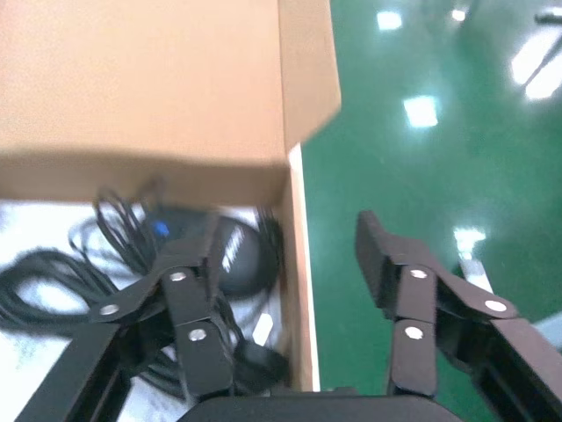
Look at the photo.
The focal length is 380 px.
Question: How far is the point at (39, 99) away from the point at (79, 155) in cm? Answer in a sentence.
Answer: The distance from the point at (39, 99) to the point at (79, 155) is 5.6 centimetres.

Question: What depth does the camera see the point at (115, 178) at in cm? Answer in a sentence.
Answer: The camera is separated from the point at (115, 178) by 29.1 centimetres.

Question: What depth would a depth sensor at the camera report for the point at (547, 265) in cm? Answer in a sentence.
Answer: The camera sees the point at (547, 265) at a depth of 108.5 centimetres.

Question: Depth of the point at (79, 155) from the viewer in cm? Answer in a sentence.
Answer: The photo places the point at (79, 155) at a depth of 27.1 centimetres.

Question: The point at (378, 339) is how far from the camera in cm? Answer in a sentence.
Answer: Relative to the camera, the point at (378, 339) sits at a depth of 89.9 centimetres.

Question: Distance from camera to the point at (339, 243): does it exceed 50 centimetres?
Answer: Yep

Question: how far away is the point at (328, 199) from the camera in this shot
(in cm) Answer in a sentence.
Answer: The estimated depth of the point at (328, 199) from the camera is 106.9 centimetres.

